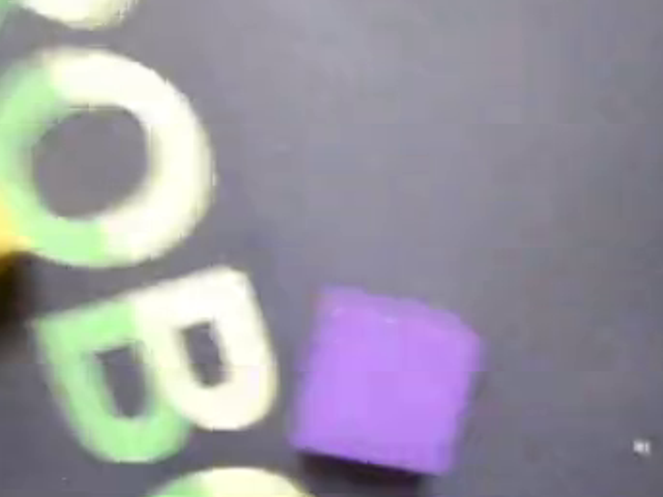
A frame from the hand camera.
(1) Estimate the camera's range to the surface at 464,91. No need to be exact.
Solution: 0.12 m from the camera.
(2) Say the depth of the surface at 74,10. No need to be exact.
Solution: It's about 0.12 m away.
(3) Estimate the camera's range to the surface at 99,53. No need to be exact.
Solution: Depth: 0.12 m.
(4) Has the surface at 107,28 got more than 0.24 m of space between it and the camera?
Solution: No.
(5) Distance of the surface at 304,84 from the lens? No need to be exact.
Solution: It's roughly 0.12 m from the lens.
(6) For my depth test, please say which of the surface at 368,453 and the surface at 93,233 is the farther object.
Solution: The surface at 93,233, it's more distant.
